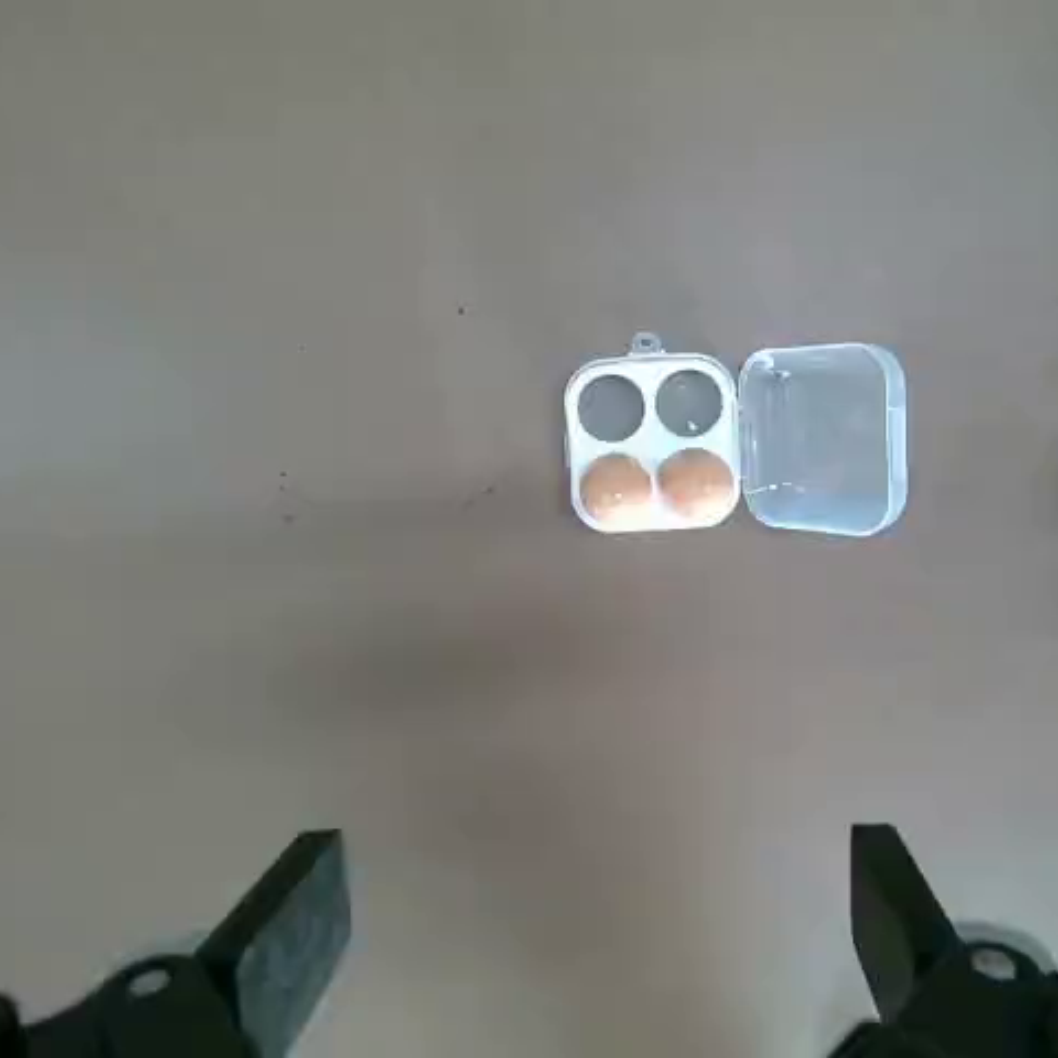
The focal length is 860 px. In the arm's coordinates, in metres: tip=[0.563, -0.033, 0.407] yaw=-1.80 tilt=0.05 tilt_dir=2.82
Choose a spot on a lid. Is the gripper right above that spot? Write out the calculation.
Lid: at (823, 461)
Going straight down, the gripper lands at: (643, 524)
Gap right in the picture ~ 0.104 m
Gap up in the picture ~ 0.037 m
Picture right, in the arm's axes = (cos(yaw), sin(yaw)) = (cos(-1.80), sin(-1.80)) = (-0.227, -0.974)
Picture up, in the arm's axes = (-sin(yaw), cos(yaw)) = (0.974, -0.227)
Move = gap right * picture right + gap up * picture up = 0.104 * (-0.227, -0.974) + 0.037 * (0.974, -0.227) = (0.012, -0.110) m
Target = tip + move = (0.563, -0.033) + (0.012, -0.110) = (0.575, -0.143) m
Distance to move = sqrt(0.012**2 + (-0.110)**2) = 0.111 m
Lined up (within 0.02 m)? 0.111 >= 0.02, so no
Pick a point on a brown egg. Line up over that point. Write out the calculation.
Brown egg: at (697, 479)
Going straight down, the gripper lands at: (643, 524)
Gap right in the picture ~ 0.032 m
Gap up in the picture ~ 0.027 m
Picture right, in the arm's axes = (cos(yaw), sin(yaw)) = (cos(-1.80), sin(-1.80)) = (-0.227, -0.974)
Picture up, in the arm's axes = (-sin(yaw), cos(yaw)) = (0.974, -0.227)
Move = gap right * picture right + gap up * picture up = 0.032 * (-0.227, -0.974) + 0.027 * (0.974, -0.227) = (0.019, -0.037) m
Target = tip + move = (0.563, -0.033) + (0.019, -0.037) = (0.582, -0.070) m
Distance to move = sqrt(0.019**2 + (-0.037)**2) = 0.042 m
Lined up to begin with (within 0.02 m)? 0.042 >= 0.02, so no
